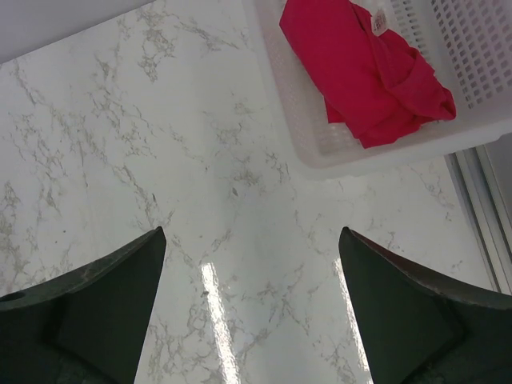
Input: In which horizontal direction in the image should the gripper be moved to increase its clearance from the red cloth near [379, 87]?
Output: Left
Input: The basket near [462, 36] is the target. Which way does the red cloth near [379, 87] have to move in the image to reach it, right or left?
Output: Right
Input: If the gripper moves 20 in forward, will its fingertips overshoot the red cloth near [379, 87]?
Output: Yes
Input: Moving 5 in along the pointing direction, do the gripper's fingertips overshoot the basket near [462, 36]?
Output: No
